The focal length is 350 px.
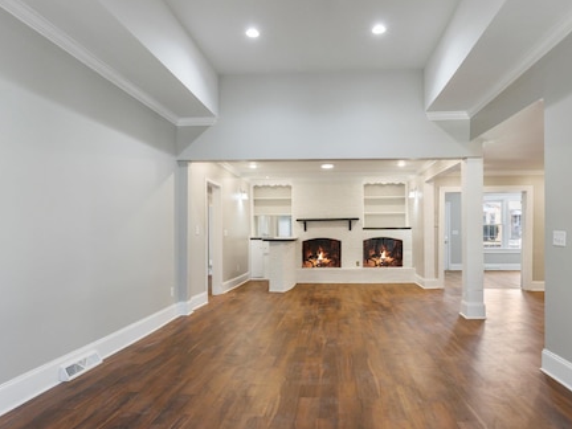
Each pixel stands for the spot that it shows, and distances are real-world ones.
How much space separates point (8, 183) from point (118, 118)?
1.43 m

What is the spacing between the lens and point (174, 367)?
3.05 metres

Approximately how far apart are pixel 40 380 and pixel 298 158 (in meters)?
3.52

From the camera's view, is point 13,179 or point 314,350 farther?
point 314,350

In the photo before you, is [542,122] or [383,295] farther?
[383,295]

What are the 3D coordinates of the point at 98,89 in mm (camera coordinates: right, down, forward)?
(-1673, -1114, 3371)

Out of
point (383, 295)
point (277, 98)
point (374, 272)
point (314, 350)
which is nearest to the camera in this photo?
point (314, 350)

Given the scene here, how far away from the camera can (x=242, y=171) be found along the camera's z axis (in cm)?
803

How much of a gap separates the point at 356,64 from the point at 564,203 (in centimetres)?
291

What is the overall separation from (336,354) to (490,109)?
10.4ft

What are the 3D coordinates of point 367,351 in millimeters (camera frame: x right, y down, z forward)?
(807, 1349, 3314)

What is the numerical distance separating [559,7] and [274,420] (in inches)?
128

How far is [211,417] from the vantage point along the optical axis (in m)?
2.17

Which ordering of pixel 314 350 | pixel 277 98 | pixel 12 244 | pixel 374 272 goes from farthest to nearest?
pixel 374 272
pixel 277 98
pixel 314 350
pixel 12 244

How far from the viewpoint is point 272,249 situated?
283 inches

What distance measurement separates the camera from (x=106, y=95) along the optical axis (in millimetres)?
3490

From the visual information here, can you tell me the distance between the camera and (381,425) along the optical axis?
1985 mm

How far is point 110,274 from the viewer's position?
3.45 metres

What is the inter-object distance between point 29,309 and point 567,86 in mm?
4196

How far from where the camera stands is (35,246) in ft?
8.60

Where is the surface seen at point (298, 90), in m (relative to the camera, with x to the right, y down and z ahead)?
(0.19, -1.63, 4.77)

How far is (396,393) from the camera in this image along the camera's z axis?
2.39m

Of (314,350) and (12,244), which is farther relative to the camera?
(314,350)
